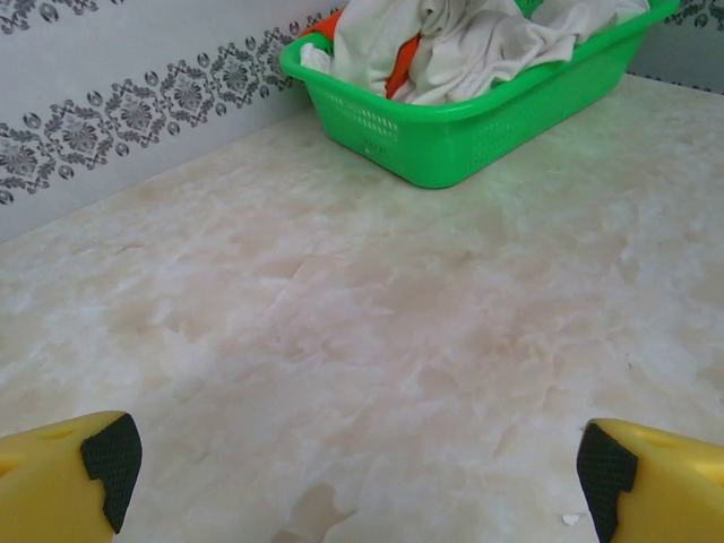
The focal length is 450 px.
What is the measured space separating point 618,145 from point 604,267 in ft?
0.599

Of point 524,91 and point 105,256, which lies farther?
point 105,256

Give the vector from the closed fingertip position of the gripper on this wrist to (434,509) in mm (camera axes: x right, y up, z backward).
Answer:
(40, -85, -130)

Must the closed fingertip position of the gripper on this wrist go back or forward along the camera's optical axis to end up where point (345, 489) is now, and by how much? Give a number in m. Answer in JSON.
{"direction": "forward", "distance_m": 0.143}

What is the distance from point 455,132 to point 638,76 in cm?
34.5

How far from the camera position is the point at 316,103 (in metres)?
0.466

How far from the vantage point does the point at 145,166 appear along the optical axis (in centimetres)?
50.1

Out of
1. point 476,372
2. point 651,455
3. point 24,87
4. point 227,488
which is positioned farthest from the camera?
point 24,87

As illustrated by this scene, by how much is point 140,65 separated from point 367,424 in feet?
1.383

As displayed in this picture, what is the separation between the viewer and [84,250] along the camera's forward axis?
424 millimetres

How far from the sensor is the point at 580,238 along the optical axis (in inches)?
13.79

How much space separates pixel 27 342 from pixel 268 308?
194 mm

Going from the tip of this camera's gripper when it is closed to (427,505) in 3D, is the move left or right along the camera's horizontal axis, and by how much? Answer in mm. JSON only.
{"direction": "right", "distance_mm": 36}

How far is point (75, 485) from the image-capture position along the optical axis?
7.6cm

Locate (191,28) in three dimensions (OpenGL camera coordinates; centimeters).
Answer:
(-17.0, 25.8, -46.1)

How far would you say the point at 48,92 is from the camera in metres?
0.415

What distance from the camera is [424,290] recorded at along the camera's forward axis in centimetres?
33.2

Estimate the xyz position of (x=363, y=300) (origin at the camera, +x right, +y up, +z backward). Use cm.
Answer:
(0.7, -1.9, -33.3)

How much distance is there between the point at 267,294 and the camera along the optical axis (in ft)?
1.149

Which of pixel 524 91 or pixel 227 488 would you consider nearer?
pixel 227 488

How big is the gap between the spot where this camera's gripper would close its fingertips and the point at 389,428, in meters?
0.175

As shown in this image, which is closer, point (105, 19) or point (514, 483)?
point (514, 483)

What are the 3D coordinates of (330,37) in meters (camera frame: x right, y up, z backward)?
(-0.026, 0.261, -0.487)

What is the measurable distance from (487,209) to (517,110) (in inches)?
3.66

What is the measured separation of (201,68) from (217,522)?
0.449 meters

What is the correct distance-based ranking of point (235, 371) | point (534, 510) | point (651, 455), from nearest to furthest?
point (651, 455) < point (534, 510) < point (235, 371)

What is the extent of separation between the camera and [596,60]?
1.386 feet
